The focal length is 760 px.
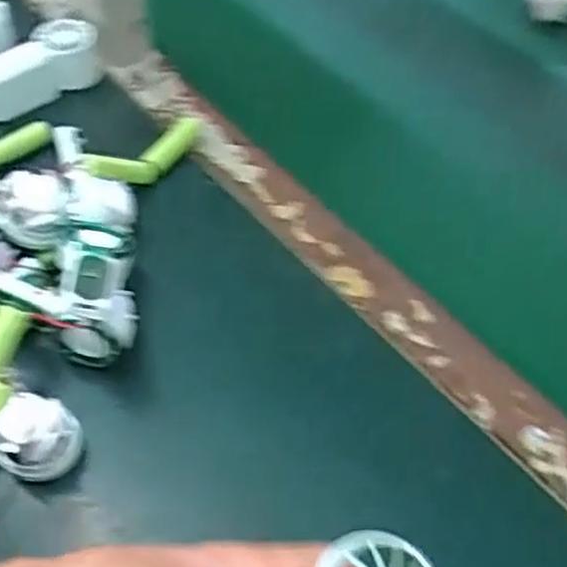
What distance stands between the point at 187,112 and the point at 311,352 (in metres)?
0.244

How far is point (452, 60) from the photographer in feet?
2.310

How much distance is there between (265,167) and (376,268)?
0.121 meters

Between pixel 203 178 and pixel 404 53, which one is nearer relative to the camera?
pixel 203 178

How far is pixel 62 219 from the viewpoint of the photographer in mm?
467

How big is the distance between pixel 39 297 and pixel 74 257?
3.2 cm

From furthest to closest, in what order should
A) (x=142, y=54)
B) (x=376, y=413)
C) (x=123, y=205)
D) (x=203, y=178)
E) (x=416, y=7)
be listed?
(x=416, y=7)
(x=142, y=54)
(x=203, y=178)
(x=123, y=205)
(x=376, y=413)

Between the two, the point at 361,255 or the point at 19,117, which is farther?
the point at 19,117

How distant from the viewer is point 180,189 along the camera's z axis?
535 millimetres

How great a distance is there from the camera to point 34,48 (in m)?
0.591

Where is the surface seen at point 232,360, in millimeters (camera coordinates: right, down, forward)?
(-30, 45, 441)

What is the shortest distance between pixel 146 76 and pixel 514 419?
0.395m

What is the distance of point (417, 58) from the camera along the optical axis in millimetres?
720

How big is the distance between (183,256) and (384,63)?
354 mm

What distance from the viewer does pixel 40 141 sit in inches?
21.75

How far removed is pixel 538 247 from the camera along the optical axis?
595 mm

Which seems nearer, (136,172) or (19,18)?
(136,172)

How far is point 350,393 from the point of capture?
1.371 feet

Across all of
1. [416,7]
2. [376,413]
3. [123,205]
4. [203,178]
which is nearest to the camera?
[376,413]

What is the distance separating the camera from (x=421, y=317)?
46.2 cm

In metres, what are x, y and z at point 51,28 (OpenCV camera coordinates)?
(-0.179, -0.195, 0.609)

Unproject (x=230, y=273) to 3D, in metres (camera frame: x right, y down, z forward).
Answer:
(-0.033, -0.006, 0.473)

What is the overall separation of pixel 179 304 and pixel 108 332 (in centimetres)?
5.7
